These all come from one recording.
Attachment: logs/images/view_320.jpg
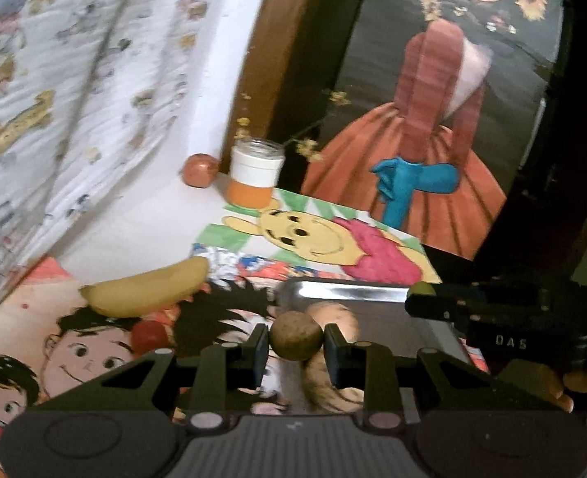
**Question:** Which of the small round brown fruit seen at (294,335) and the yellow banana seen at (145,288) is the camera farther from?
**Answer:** The yellow banana is deeper.

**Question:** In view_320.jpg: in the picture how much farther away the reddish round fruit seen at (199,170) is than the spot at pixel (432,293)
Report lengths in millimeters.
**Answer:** My estimate is 287 mm.

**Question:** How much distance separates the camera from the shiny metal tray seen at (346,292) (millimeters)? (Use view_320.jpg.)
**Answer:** 346 mm from the camera.

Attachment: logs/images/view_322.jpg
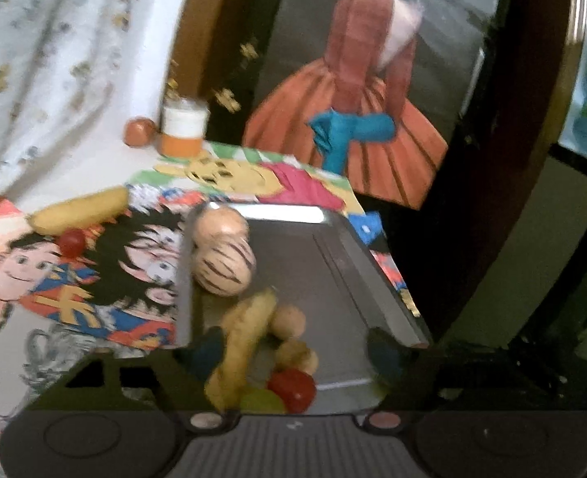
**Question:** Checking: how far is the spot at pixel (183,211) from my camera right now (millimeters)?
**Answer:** The camera is 363 mm from the spot at pixel (183,211).

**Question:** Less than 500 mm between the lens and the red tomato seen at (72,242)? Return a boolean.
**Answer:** true

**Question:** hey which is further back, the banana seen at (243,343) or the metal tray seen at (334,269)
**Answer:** The metal tray is deeper.

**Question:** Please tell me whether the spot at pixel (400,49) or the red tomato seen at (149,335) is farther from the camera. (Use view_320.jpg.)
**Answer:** The spot at pixel (400,49) is deeper.

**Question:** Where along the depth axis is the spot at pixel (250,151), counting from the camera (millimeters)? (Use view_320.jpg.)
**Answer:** Its depth is about 459 mm.

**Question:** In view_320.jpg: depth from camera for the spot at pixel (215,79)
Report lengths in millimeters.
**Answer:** Its depth is about 504 mm.

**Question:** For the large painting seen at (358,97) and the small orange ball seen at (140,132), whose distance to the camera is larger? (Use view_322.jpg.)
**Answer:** Farther: the large painting

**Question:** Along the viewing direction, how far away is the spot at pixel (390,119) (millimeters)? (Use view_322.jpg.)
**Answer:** Around 798 mm.

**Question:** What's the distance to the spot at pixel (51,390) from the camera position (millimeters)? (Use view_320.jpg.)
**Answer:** Roughly 145 mm.

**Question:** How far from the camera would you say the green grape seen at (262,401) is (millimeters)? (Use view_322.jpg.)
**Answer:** About 147 mm from the camera.

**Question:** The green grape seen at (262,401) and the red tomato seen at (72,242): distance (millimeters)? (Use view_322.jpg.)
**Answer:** About 219 mm.

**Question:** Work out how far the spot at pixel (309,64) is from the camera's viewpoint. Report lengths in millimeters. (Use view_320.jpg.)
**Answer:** About 664 mm from the camera.

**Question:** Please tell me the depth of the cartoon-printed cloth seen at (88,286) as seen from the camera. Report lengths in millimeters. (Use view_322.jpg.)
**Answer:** Its depth is about 213 mm.

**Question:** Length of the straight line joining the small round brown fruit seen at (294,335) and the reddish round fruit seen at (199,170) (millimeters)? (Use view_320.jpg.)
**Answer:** Roughly 422 mm in a straight line.

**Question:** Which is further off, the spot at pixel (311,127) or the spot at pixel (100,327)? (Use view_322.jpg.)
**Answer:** The spot at pixel (311,127) sits farther back.

